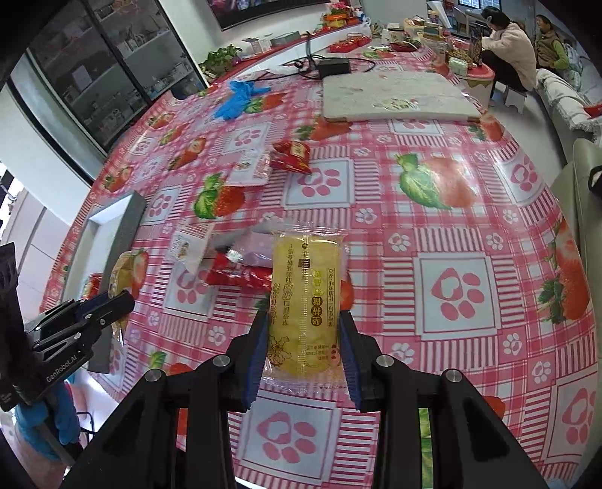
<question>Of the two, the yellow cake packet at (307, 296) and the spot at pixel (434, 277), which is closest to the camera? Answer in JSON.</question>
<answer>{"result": "yellow cake packet at (307, 296)"}</answer>
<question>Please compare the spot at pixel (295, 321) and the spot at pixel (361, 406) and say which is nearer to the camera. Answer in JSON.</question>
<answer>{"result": "spot at pixel (361, 406)"}</answer>
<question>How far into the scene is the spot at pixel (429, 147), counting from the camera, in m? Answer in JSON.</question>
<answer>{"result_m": 0.225}</answer>
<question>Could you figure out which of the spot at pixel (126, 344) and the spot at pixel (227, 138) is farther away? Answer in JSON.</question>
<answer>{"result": "spot at pixel (227, 138)"}</answer>
